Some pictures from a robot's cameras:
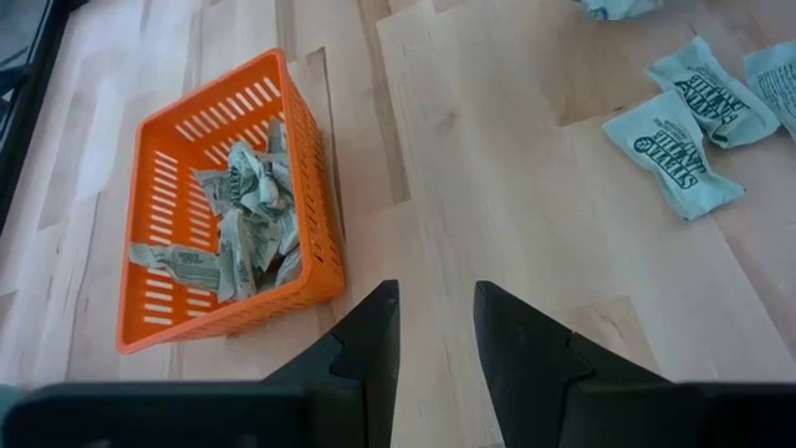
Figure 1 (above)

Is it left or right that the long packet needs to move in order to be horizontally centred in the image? left
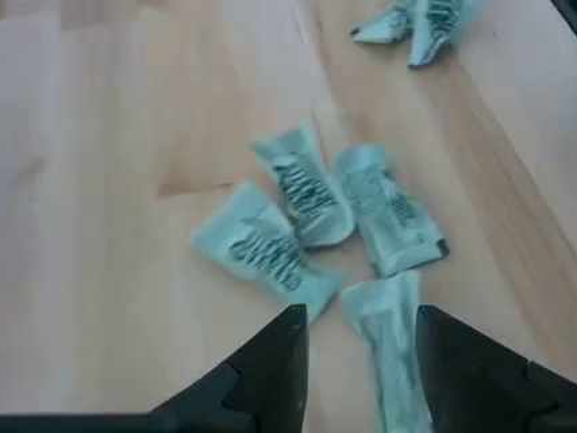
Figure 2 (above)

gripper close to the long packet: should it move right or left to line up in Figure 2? right
